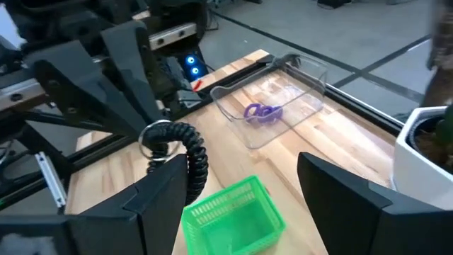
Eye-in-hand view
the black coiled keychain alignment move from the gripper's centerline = 4 centimeters to the left and 1 centimeter up
